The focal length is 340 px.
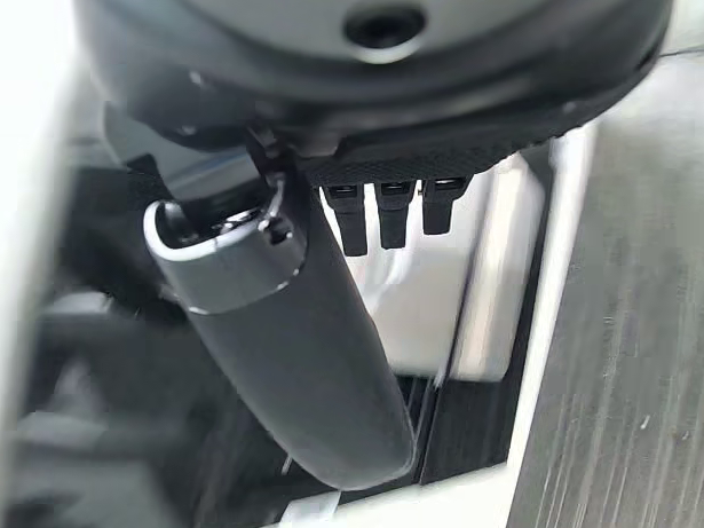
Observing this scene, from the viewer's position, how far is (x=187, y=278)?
0.060 metres

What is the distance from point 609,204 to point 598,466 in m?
0.423

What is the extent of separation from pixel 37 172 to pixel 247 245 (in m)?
0.152

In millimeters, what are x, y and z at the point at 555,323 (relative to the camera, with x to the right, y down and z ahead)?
(356, 105, 604)

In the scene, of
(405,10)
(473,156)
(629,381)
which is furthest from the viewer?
(629,381)

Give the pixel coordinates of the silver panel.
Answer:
(440, 292)

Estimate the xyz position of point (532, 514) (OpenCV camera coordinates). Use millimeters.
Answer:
(296, 411, 551)

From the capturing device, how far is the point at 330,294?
0.070 m

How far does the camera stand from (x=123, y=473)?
0.549 feet

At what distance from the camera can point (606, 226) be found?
594 millimetres

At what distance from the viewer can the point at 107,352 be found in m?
0.161

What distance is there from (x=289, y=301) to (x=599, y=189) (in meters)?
0.723

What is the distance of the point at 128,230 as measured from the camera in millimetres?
165

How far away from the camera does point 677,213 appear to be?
53.3 cm

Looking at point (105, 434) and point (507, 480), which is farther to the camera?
point (507, 480)

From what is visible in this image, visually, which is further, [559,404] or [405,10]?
[559,404]

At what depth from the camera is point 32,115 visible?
5.71 inches

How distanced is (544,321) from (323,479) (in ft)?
1.793
